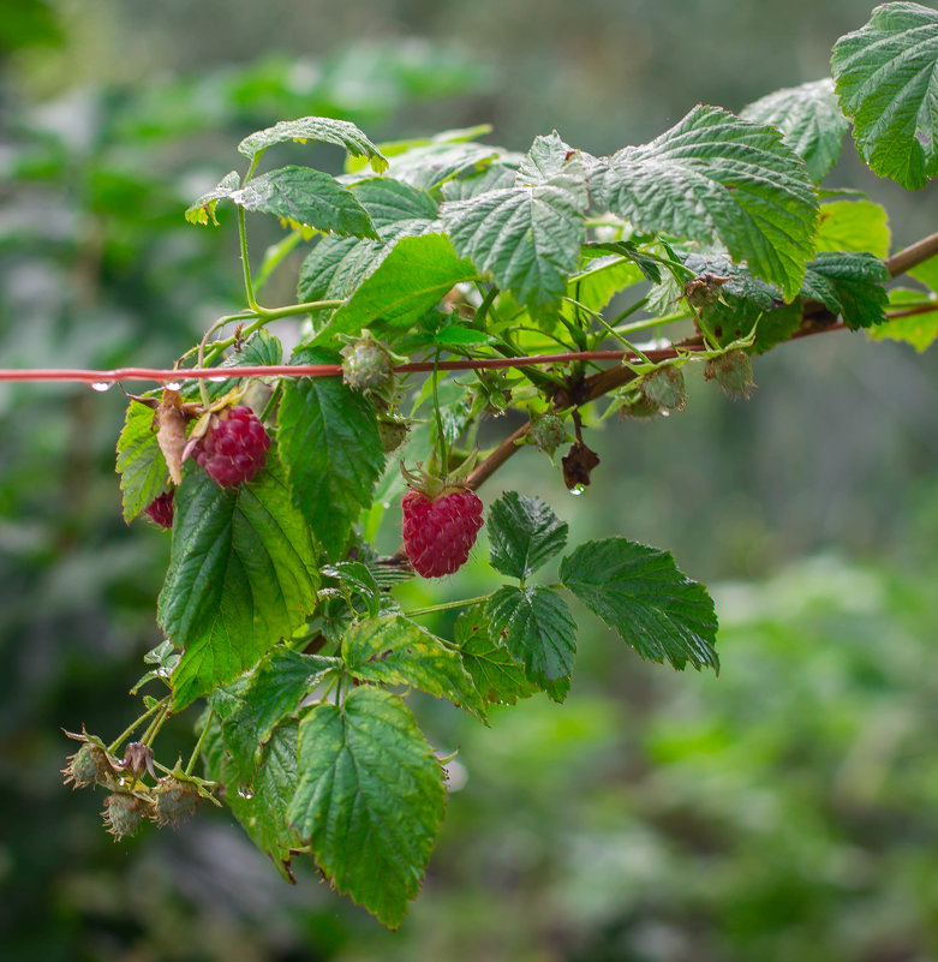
Query: How wide is the green foliage seen at (x=369, y=799) where the fingers would close on it?
Result: roughly 3.5 cm
Query: How wide is the small unripe fruit seen at (x=368, y=365), so I know how far to open the claw?
Result: roughly 1.2 cm
Query: Tell me if the red raspberry seen at (x=440, y=530) would slide into a 1 cm opening without touching the sides.
Result: no
Query: Could you tell me the width of the green leaf seen at (x=234, y=578)?
Result: roughly 3.5 cm
Query: Determine the length of the green leaf seen at (x=234, y=578).
Result: roughly 6.4 cm
Query: Longest side of the green foliage seen at (x=369, y=799) — how long?
Result: roughly 5.1 cm
Query: How much distance lies between the green foliage seen at (x=369, y=799) and the small unripe fruit seen at (x=368, y=365), point to point?
Result: roughly 9.5 cm
